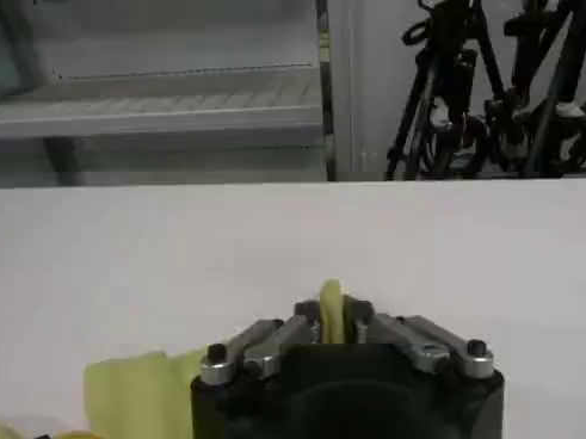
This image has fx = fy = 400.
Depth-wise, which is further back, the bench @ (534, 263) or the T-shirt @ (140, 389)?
the bench
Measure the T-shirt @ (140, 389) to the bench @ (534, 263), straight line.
roughly 23.9 centimeters
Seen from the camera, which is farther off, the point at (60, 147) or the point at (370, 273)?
the point at (60, 147)
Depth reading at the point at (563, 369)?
roughly 17.5 centimeters
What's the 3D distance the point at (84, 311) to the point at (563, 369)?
roughly 27.0 centimeters
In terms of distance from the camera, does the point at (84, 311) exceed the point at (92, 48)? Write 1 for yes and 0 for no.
0
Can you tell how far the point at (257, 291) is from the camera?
roughly 24.9 centimeters
